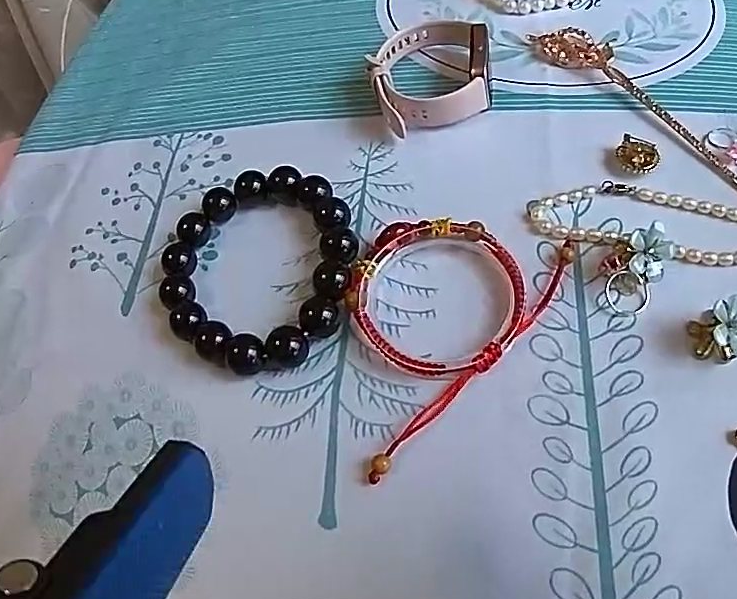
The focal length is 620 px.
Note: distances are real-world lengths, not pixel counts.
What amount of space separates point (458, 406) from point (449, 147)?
0.387ft

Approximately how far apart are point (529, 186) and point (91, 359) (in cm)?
19.6

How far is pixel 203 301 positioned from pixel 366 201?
0.258ft

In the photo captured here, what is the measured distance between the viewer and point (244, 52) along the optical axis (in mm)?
334

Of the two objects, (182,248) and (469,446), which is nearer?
(469,446)

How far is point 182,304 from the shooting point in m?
0.231

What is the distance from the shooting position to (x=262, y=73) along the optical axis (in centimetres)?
31.8

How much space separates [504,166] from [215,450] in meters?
0.160

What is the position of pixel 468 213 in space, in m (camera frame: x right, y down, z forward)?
(0.039, -0.034, 0.238)

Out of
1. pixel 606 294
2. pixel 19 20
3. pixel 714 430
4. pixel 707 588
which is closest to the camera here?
pixel 707 588

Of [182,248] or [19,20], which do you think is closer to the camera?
[182,248]

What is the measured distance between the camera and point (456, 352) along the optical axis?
0.209 metres

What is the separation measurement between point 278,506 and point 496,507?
71 millimetres

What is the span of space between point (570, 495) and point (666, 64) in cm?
21.6

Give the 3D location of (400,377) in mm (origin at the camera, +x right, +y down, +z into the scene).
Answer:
(11, 27, 208)

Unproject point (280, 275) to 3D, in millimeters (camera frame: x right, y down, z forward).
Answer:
(-35, -9, 243)

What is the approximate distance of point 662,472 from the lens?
171 mm

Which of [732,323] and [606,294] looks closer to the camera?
[732,323]

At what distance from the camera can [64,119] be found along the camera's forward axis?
13.54 inches

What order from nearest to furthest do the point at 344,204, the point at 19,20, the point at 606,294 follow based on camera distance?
the point at 606,294 → the point at 344,204 → the point at 19,20

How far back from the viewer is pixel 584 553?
165 mm

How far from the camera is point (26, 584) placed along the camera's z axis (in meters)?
0.071

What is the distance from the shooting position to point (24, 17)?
97.7cm
